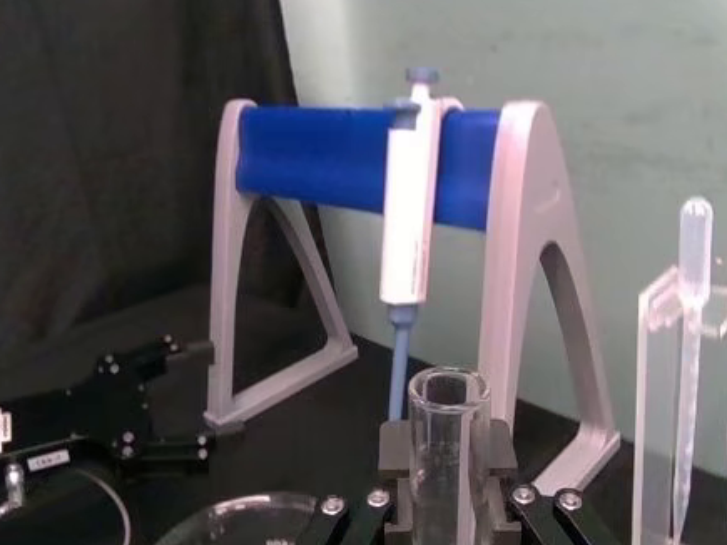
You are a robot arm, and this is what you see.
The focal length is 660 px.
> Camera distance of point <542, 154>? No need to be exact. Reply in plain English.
0.36m or so.
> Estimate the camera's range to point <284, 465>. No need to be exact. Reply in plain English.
That's 0.55m.
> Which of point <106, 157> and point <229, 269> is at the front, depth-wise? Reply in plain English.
Point <229, 269> is closer to the camera.
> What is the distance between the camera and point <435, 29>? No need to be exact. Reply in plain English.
About 0.87m from the camera.
